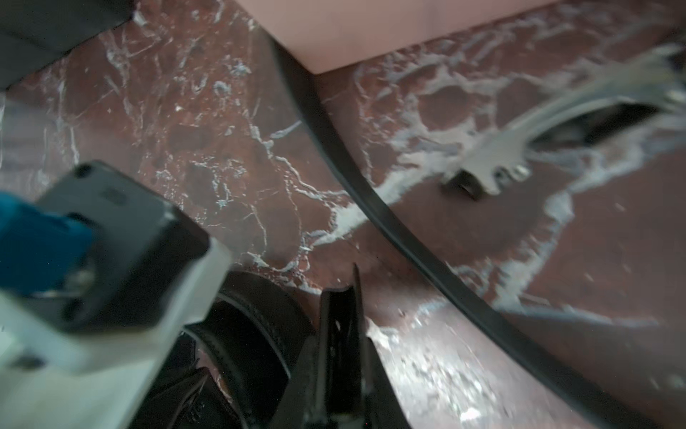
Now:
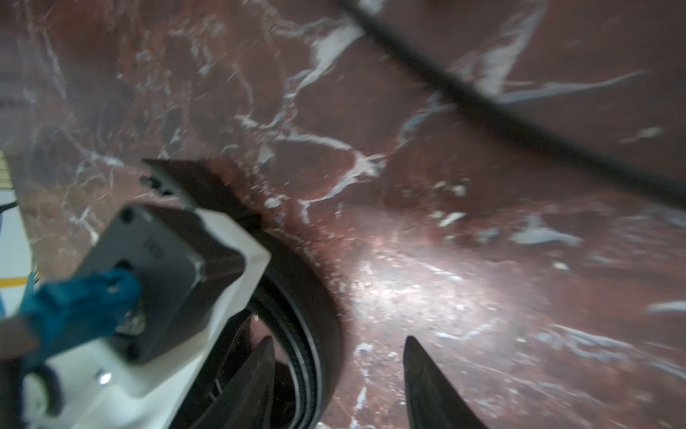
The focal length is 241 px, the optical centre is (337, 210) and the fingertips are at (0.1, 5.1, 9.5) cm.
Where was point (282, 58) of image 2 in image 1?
[300, 214]
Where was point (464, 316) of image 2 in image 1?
out of view
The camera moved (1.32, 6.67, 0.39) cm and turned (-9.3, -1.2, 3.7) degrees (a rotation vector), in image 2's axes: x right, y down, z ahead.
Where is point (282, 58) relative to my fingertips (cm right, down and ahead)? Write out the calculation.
In image 1: (300, 214)
Lens distortion: small, but non-square pixels can throw off triangulation
Depth ≈ 15.0 cm
Right of the camera ≈ -3.4 cm
Down from the camera ≈ -8.8 cm
Offset = (right, down, depth) − fingertips = (-3.4, -8.8, 15.0) − (0.1, 5.1, 9.5) = (-3.5, -13.9, 5.5) cm
Between the fingers? no
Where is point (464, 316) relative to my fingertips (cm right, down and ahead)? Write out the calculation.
In image 1: out of view, so can't triangulate
Depth ≈ 13.7 cm
Right of the camera ≈ 7.2 cm
Down from the camera ≈ 5.6 cm
Offset = (right, down, depth) − fingertips = (7.2, 5.6, 13.7) − (0.1, 5.1, 9.5) = (7.1, 0.5, 4.2) cm
Between the fingers? no
